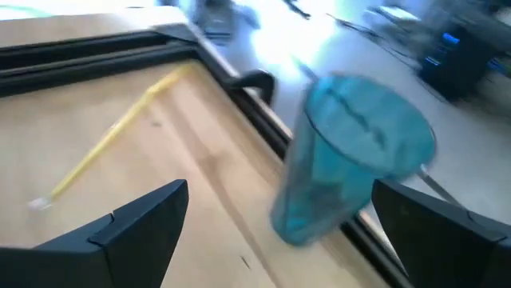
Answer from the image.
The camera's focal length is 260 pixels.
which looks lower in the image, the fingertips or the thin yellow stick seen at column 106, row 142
The fingertips are lower in the image.
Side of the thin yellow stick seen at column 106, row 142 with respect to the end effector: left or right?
My answer: left.
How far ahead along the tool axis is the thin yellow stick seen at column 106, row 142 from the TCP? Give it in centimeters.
The thin yellow stick seen at column 106, row 142 is 18 centimeters ahead.
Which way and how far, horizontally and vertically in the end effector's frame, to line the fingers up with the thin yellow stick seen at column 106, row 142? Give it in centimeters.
The sideways and vertical offset from the gripper's axis to the thin yellow stick seen at column 106, row 142 is 19 centimeters to the left and 5 centimeters down.
